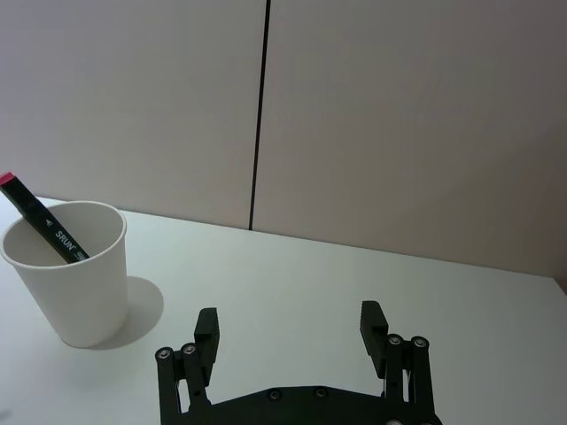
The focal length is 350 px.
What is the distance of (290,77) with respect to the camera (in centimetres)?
36.3

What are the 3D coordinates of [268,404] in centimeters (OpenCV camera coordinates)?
(-0.4, 6.3, 11.3)

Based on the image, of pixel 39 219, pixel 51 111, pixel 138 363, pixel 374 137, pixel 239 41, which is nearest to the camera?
pixel 39 219

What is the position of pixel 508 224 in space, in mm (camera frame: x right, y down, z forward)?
(282, 14, 432)

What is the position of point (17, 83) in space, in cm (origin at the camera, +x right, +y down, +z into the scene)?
(-30.8, -15.1, 40.3)

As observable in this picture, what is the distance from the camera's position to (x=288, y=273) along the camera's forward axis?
43.0cm

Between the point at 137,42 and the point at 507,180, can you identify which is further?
the point at 507,180

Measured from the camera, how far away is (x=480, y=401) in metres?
0.326

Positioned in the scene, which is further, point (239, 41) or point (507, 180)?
point (507, 180)

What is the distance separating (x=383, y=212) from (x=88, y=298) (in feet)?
1.108

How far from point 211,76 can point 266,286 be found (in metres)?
0.242

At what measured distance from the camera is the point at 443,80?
0.344 m

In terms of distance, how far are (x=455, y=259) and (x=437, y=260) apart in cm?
2.5

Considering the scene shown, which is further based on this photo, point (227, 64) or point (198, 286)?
point (198, 286)

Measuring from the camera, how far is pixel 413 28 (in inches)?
12.67

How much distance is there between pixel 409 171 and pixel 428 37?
0.143 m

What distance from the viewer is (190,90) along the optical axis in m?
0.385

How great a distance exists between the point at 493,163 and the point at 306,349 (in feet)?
0.948

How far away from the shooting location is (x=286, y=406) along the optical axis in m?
0.113

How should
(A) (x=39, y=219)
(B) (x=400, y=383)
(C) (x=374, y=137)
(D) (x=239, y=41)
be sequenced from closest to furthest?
(B) (x=400, y=383) → (A) (x=39, y=219) → (D) (x=239, y=41) → (C) (x=374, y=137)

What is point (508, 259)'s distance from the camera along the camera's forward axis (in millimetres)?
463

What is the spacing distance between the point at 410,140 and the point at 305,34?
0.523 feet

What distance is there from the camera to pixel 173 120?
408 mm
